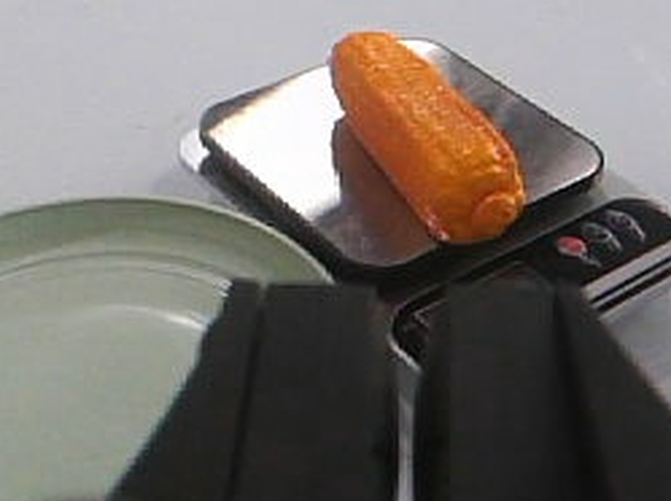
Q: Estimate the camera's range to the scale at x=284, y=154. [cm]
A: 56 cm
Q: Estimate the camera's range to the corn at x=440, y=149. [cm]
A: 50 cm
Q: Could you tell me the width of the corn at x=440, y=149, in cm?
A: 4 cm
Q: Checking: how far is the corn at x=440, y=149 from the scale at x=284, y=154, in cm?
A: 9 cm
